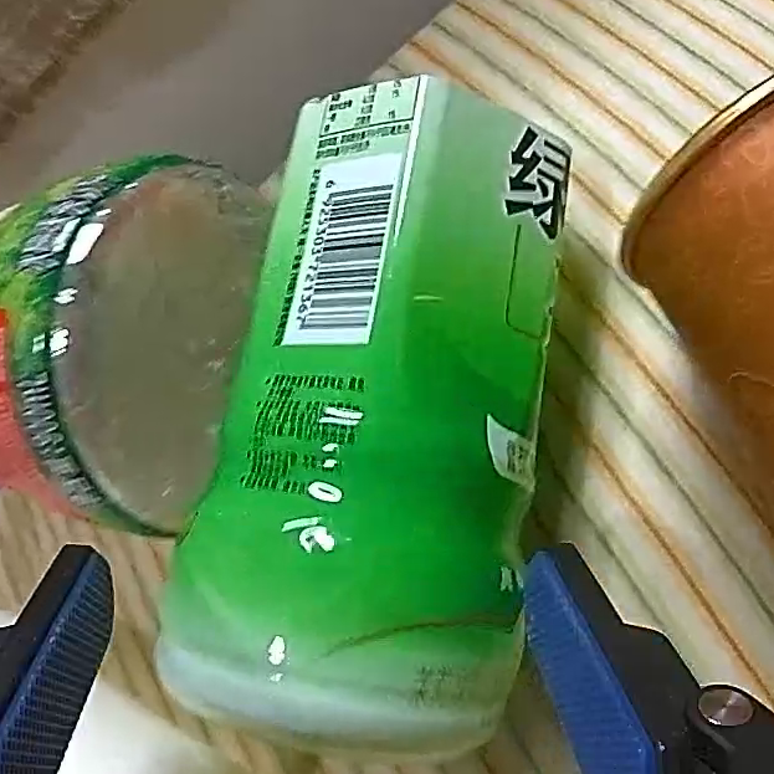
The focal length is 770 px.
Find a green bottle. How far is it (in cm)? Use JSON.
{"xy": [344, 583], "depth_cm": 10.4}
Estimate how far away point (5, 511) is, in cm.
25.8
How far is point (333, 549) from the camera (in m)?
0.106
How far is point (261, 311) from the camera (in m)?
0.132
